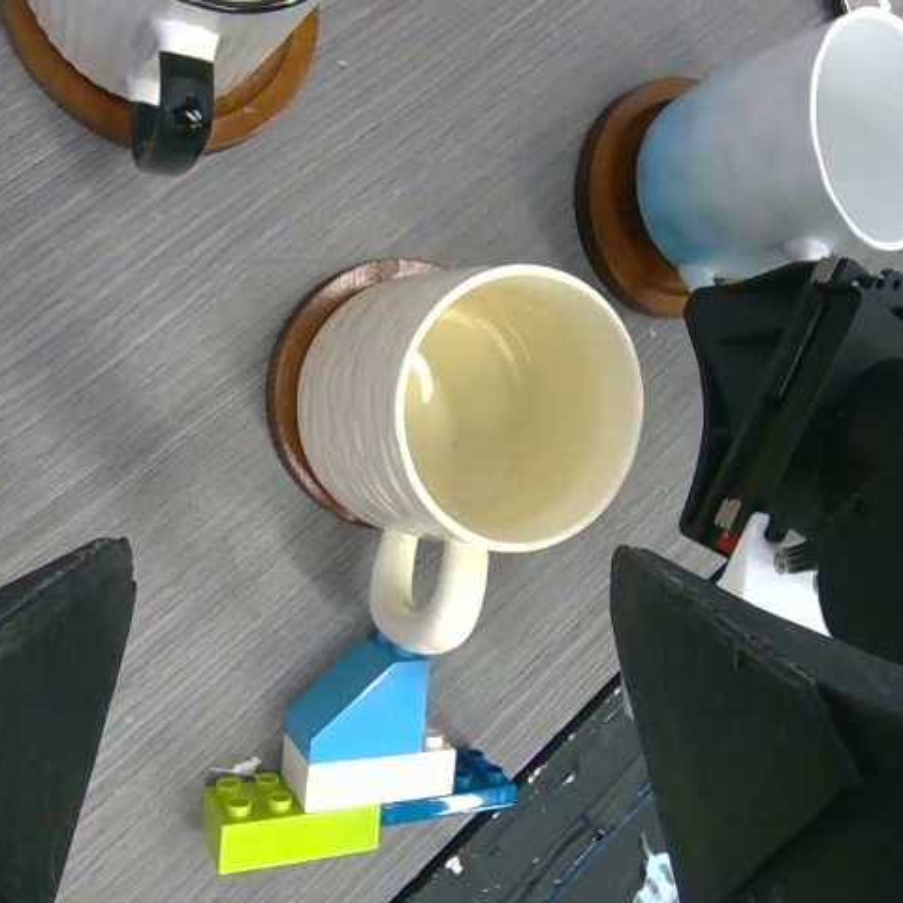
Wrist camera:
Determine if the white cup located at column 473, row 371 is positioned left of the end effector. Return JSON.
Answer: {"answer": false}
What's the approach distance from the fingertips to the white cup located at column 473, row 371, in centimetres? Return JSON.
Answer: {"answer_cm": 15.9}
